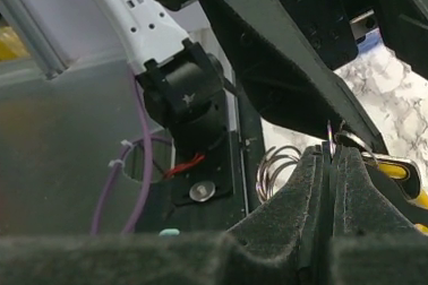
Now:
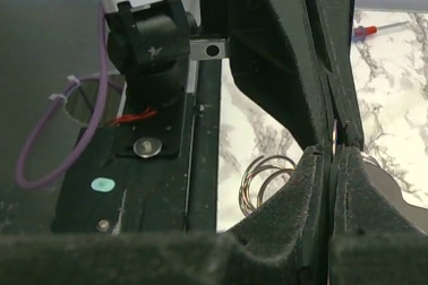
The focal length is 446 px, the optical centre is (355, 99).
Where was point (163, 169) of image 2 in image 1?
[221, 208]
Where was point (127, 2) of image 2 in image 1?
[152, 60]
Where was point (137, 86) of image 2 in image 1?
[182, 136]
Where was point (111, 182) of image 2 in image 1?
[176, 231]
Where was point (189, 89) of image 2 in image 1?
[232, 127]
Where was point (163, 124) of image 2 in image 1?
[213, 166]
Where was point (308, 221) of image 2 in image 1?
on the gripper
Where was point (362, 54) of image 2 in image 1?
[392, 53]
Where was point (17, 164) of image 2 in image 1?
[91, 232]
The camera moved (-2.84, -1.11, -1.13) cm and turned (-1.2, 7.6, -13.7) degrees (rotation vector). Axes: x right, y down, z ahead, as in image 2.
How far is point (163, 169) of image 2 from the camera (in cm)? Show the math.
In image 1: (221, 208)
Lens distortion: small
Without the rotation = (221, 208) rotated by (1.2, -7.6, 13.7) degrees = (132, 160)
Parallax in x = 132 - 163 = -31 px
Pixels from centre = 132 - 355 = -223 px
Depth = (focal length × move right - pixels from centre × move ahead) / parallax = (446 × (-2.84) - (-223) × (-1.13)) / (-31) = (-1266.64 - 251.99) / (-31) = -1518.63 / (-31) = 49.0 cm
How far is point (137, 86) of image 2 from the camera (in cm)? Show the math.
In image 1: (182, 136)
Lens distortion: small
Without the rotation = (182, 136) rotated by (1.2, -7.6, 13.7) degrees = (107, 77)
Parallax in x = 107 - 137 = -30 px
Pixels from centre = 107 - 355 = -248 px
Depth = (focal length × move right - pixels from centre × move ahead) / parallax = (446 × (-2.84) - (-248) × (-1.13)) / (-30) = (-1266.64 - 280.24) / (-30) = -1546.88 / (-30) = 51.6 cm
